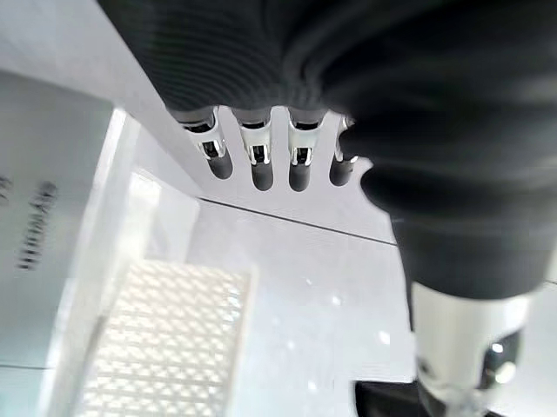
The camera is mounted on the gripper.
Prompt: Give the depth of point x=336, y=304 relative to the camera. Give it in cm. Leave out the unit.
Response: 89.0

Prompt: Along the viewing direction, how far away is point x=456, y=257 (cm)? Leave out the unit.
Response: 9.3

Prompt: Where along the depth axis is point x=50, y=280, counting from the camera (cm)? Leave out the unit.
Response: 23.4

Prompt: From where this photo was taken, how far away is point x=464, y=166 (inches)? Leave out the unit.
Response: 2.5

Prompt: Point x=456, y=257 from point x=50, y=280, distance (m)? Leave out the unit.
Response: 0.298

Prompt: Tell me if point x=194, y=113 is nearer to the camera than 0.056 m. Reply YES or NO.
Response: NO

